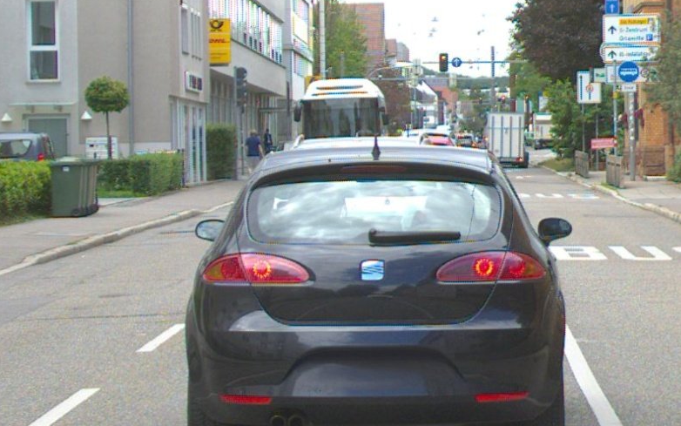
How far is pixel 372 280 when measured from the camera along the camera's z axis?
1280 cm

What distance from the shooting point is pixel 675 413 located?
53.5ft

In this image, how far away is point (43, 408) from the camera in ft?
56.6

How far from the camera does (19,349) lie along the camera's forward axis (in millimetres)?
21799

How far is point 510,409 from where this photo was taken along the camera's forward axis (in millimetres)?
12797

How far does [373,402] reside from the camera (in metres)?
12.7

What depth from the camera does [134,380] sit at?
62.2 ft

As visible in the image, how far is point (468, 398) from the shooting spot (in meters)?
12.8
